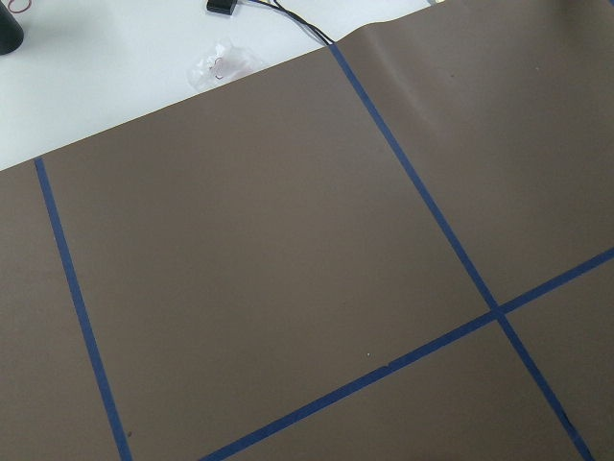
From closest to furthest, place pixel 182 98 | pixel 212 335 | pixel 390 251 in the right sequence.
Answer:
pixel 212 335 → pixel 390 251 → pixel 182 98

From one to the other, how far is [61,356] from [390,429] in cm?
34.7

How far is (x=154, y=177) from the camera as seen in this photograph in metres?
0.54

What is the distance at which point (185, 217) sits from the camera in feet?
1.70

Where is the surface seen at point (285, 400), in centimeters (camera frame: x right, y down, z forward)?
(-2.2, 17.0, 45.0)

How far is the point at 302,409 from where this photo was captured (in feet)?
1.47

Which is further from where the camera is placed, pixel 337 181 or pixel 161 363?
pixel 337 181

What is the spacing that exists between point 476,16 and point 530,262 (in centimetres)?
35.4

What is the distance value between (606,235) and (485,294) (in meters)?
0.16

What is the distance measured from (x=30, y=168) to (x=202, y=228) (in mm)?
231

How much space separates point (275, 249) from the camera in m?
0.50

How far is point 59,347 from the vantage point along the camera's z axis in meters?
0.47

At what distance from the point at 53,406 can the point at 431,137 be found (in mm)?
515

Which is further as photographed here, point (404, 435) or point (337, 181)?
point (337, 181)

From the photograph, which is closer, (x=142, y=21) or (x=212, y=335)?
(x=212, y=335)

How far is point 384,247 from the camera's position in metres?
0.50

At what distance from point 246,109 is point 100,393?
36.6cm

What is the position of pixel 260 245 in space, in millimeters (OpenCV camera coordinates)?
(-53, 15, 506)

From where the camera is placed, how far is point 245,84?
0.58m

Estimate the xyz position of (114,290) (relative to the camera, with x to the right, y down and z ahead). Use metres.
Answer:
(-0.211, 0.064, 0.489)

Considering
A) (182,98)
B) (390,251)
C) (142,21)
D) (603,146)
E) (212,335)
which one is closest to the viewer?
(212,335)

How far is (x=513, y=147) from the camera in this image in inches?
21.52

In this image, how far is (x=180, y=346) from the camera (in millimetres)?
468
